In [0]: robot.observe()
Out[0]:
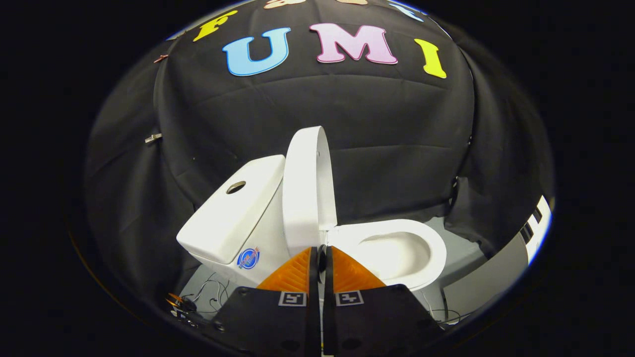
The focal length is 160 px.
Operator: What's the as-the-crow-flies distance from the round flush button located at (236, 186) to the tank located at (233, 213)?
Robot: Just about 10.5 centimeters.
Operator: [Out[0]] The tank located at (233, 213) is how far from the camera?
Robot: It's 22.3 centimeters away.
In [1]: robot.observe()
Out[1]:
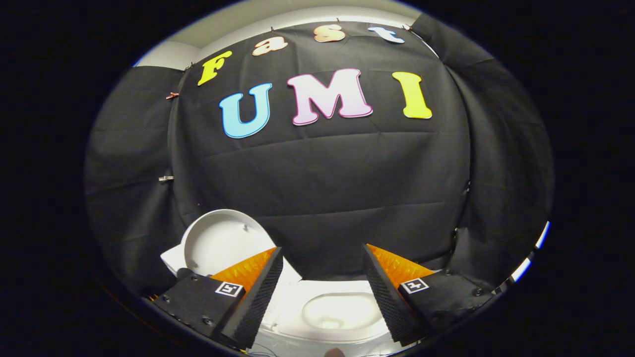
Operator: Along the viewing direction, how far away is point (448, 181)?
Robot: Estimated at 64.0 centimeters.
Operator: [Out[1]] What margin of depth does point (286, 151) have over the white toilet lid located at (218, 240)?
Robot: It's 36.0 centimeters deeper.
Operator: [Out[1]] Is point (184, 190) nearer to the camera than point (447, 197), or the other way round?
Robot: Point (447, 197), by the look of it.
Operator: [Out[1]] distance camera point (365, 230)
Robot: I'd say 73.3 centimeters.
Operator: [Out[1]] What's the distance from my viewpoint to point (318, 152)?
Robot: About 68.5 centimeters.
